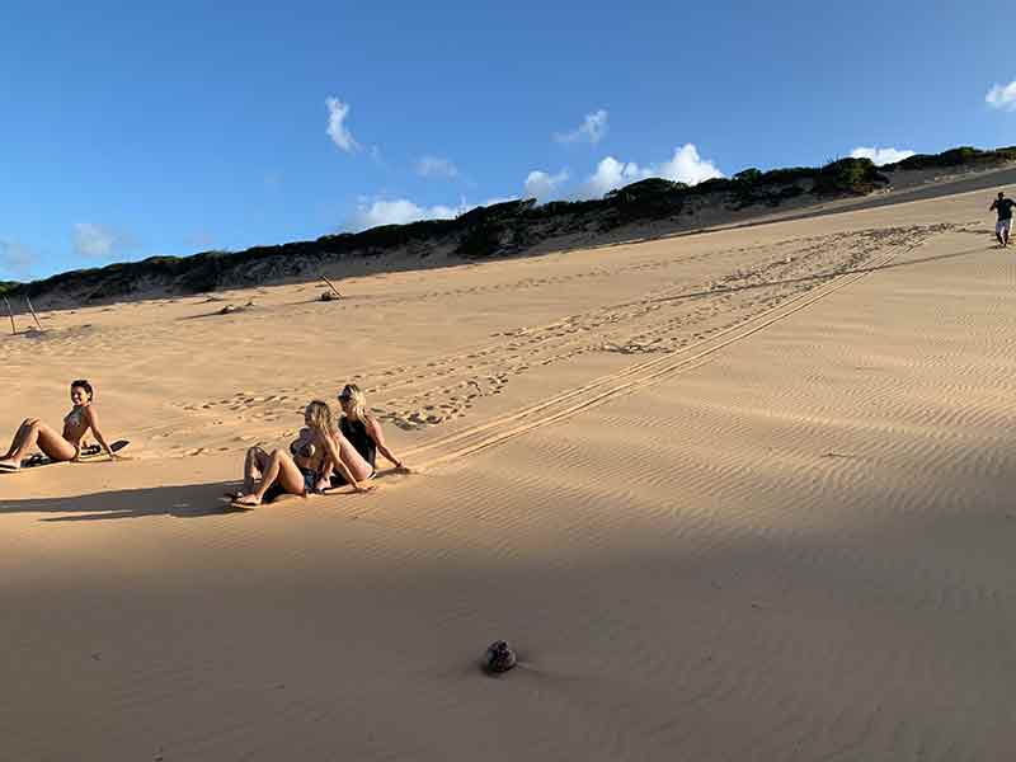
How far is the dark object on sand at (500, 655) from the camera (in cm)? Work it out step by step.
Edges: (482, 662), (518, 662)
Real size ≈ 16.0 cm
Apparent size = 518 − 482 = 36 px
Focal length ≈ 660 px
Distance = focal length × real size ÷ apparent size = 660 × 16.0 ÷ 36 = 293.3 cm
